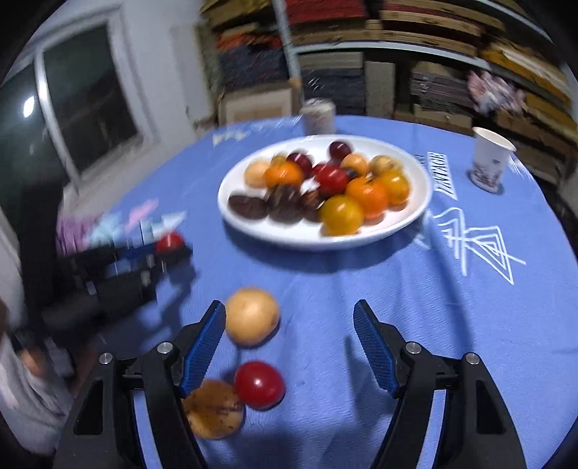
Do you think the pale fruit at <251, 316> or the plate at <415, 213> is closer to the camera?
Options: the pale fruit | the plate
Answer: the pale fruit
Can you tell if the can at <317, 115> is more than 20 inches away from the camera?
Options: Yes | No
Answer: No
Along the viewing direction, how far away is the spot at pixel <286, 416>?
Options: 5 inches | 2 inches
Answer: 5 inches
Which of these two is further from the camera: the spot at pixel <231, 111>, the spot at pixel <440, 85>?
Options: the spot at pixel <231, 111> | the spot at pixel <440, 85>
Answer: the spot at pixel <231, 111>
